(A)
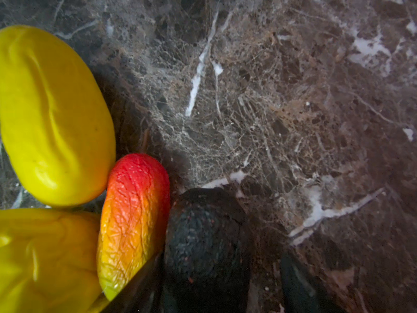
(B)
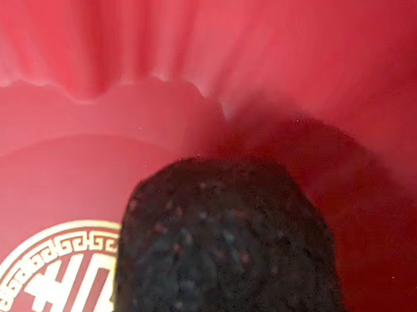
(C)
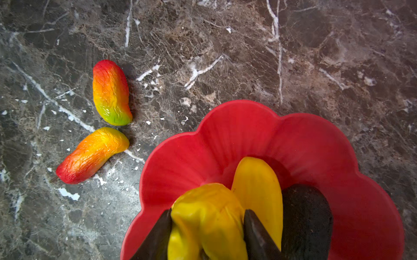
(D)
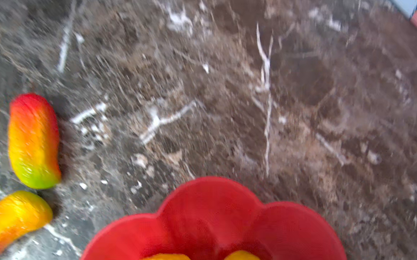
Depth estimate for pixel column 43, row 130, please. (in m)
0.199
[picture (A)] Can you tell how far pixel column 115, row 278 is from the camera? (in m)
0.093
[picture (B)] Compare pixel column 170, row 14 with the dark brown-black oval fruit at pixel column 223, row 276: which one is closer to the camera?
dark brown-black oval fruit at pixel column 223, row 276
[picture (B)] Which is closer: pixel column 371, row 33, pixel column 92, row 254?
pixel column 371, row 33
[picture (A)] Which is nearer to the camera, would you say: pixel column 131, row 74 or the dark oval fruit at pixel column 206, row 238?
dark oval fruit at pixel column 206, row 238
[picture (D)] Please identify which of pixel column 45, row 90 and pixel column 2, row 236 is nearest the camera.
pixel column 2, row 236
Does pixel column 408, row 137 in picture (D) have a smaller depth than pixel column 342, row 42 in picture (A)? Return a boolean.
false
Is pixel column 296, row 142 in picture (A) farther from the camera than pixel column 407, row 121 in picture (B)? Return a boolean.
true
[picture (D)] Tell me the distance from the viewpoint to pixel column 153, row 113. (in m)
0.253
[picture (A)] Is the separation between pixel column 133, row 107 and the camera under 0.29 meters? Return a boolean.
true
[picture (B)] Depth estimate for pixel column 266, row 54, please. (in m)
0.095
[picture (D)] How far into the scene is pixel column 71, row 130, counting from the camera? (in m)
0.231
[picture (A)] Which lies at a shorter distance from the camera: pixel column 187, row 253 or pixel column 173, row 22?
pixel column 187, row 253
